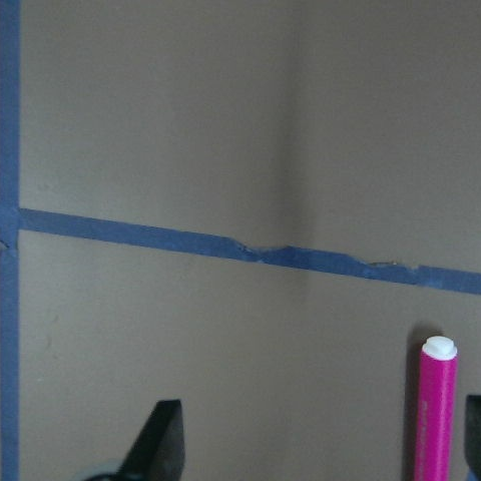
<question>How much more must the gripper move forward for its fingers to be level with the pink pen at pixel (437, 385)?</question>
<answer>The pink pen at pixel (437, 385) is 4.6 cm ahead.</answer>
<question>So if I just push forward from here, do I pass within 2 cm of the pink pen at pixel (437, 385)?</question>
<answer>no</answer>
